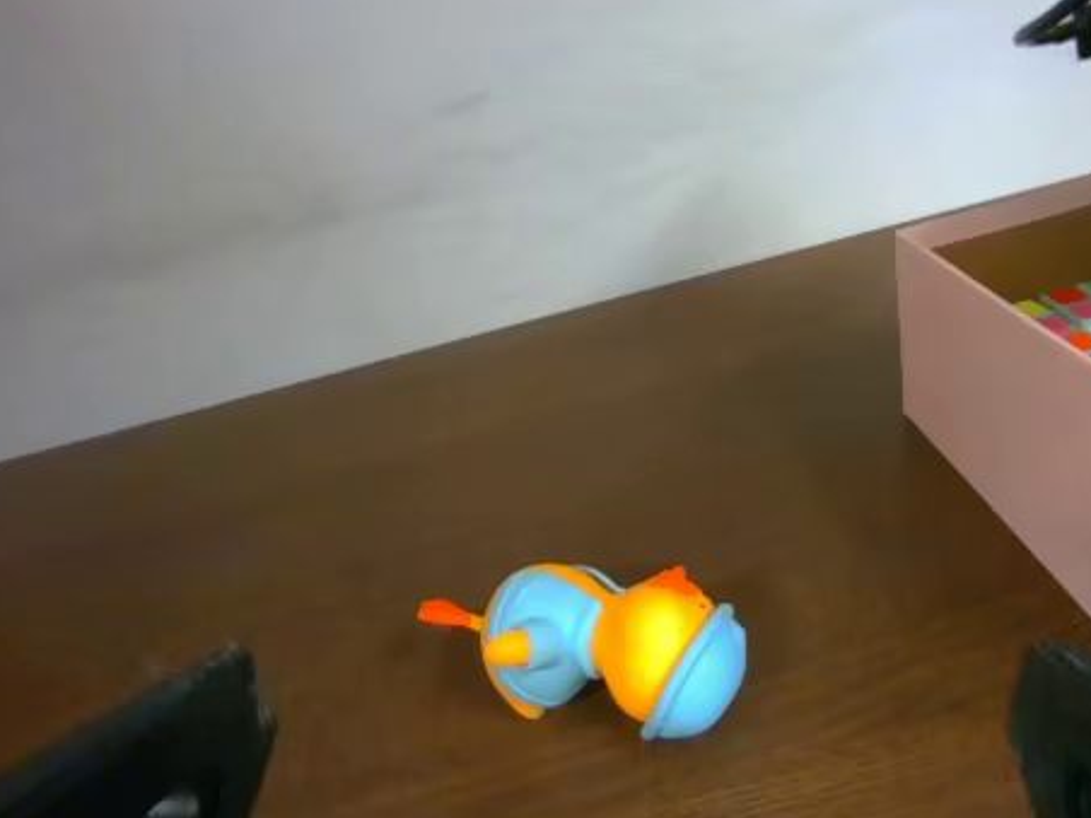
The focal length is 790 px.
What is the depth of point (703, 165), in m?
0.592
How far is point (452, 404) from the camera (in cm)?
54.0
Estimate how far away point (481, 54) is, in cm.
53.6
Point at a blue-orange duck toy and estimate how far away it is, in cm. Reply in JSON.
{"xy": [573, 630], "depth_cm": 27.7}
